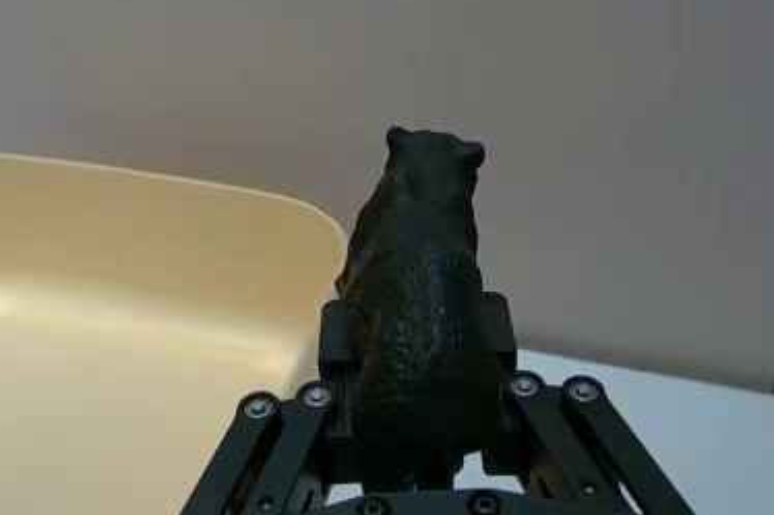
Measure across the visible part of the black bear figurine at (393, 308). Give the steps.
True span ~ 2.5 cm
Edges: (346, 312), (478, 303)
Span in the image = sqrt((478 - 346)**2 + (312 - 303)**2) = 132 px
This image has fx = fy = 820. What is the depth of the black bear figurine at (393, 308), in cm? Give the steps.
Depth = focal length * true span / span in the image = 820 * 2.5 / 132 = 15.5 cm
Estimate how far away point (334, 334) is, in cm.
15.6
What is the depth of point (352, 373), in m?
0.151
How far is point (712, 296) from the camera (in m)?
0.404
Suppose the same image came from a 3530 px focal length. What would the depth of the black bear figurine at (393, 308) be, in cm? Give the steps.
Depth = focal length * true span / span in the image = 3530 * 2.5 / 132 = 66.9 cm
